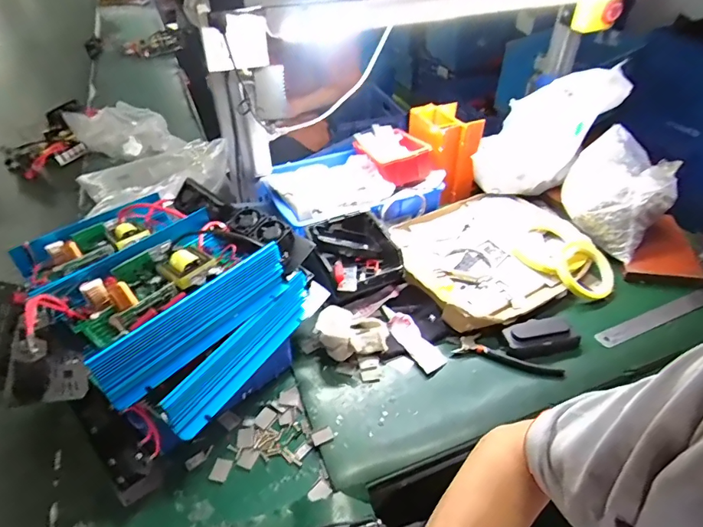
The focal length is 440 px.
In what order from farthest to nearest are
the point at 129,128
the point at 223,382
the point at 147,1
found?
the point at 147,1
the point at 129,128
the point at 223,382

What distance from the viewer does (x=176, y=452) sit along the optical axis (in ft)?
1.68

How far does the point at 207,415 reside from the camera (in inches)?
18.12

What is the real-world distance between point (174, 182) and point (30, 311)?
40.5 centimetres

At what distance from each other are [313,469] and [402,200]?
0.46m

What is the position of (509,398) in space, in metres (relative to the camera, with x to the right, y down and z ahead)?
(0.196, 0.168, 0.550)

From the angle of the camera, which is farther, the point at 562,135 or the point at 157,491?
the point at 562,135

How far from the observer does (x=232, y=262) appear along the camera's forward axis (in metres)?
0.50

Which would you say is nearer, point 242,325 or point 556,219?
point 242,325

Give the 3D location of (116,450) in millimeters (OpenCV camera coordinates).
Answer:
(-239, 190, 450)

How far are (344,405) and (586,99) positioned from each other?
642 millimetres

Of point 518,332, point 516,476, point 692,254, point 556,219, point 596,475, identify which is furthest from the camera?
point 556,219

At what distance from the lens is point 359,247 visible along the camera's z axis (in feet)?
2.33

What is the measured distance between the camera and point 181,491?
1.580ft

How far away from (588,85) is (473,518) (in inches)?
27.23

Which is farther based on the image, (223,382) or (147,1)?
(147,1)

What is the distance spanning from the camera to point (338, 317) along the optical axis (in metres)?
0.60

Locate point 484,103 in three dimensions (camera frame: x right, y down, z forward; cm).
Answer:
(72.5, -87.1, 241.5)

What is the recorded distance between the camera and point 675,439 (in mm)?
252

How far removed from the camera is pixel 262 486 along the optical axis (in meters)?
0.48

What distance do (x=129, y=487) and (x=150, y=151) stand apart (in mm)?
813

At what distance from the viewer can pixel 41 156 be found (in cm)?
100.0

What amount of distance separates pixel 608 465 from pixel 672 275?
50.6cm
